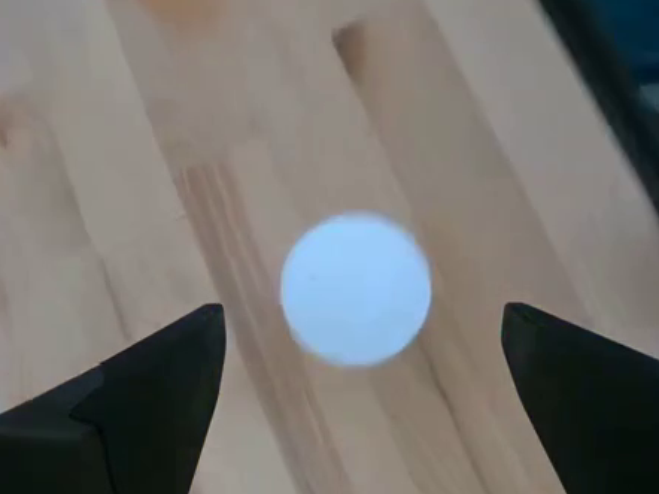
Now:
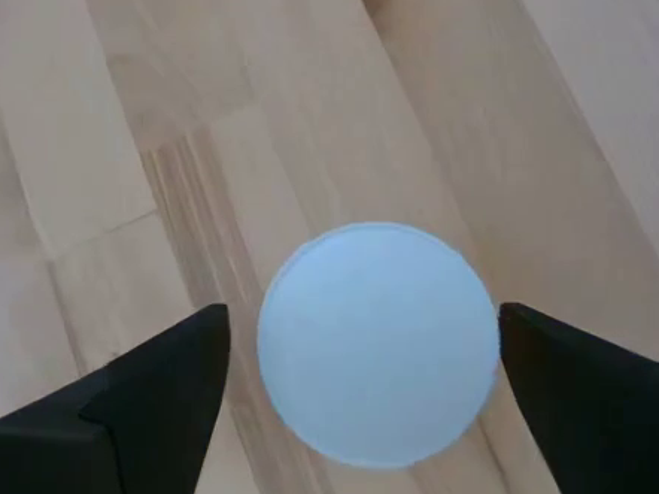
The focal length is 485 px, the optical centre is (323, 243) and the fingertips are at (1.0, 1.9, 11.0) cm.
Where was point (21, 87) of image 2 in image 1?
[73, 121]
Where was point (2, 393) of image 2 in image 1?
[60, 366]
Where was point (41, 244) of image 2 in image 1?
[91, 243]
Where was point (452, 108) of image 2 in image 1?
[406, 139]
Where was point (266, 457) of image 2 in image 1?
[275, 402]
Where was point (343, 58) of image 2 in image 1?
[327, 104]
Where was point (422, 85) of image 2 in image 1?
[385, 123]
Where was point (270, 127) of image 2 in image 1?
[271, 154]
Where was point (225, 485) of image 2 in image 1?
[244, 429]
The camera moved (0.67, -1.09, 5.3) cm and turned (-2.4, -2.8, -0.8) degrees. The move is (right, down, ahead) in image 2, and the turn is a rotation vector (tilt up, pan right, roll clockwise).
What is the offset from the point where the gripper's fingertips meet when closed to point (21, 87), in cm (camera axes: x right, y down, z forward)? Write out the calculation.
Match in image 1: (73, 121)
Lens distortion: small
With the camera's turn undone = (73, 121) rotated by (2.4, 2.8, 0.8) degrees = (101, 99)
Shift in x = 101 - 21 = 80 px
Pixels from centre = 101 - 323 = -222 px
Depth = (focal length × move right - pixels from centre × move ahead) / shift = (485 × 0.67 - (-222) × 5.3) / 80 = (324.95 - (-1176.6)) / 80 = 1501.55 / 80 = 18.8 cm
Right of the camera = (x - centre x) × depth / focal length = (21 - 323) × 18.8 / 485 = -11.7 cm
Down from the camera = (y - centre y) × depth / focal length = (87 - 243) × 18.8 / 485 = -6.0 cm
Offset = (right, down, depth) - fingertips = (-11.7, -6.0, 18.8) - (1.0, 1.9, 11.0) = (-12.7, -7.9, 7.8) cm
If I closed now, would that point be between the fingertips? no
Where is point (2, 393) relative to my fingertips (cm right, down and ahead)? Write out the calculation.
Match in image 1: (60, 366)
Lens distortion: small
With the camera's turn undone = (60, 366) rotated by (2.4, 2.8, 0.8) degrees = (91, 338)
Shift in x = 91 - 2 = 89 px
Pixels from centre = 91 - 323 = -232 px
Depth = (focal length × move right - pixels from centre × move ahead) / shift = (485 × 0.67 - (-232) × 5.3) / 89 = (324.95 - (-1229.6)) / 89 = 1554.55 / 89 = 17.5 cm
Right of the camera = (x - centre x) × depth / focal length = (2 - 323) × 17.5 / 485 = -11.6 cm
Down from the camera = (y - centre y) × depth / focal length = (393 - 243) × 17.5 / 485 = 5.4 cm
Offset = (right, down, depth) - fingertips = (-11.6, 5.4, 17.5) - (1.0, 1.9, 11.0) = (-12.6, 3.5, 6.5) cm
If I closed now, would that point be between the fingertips? no
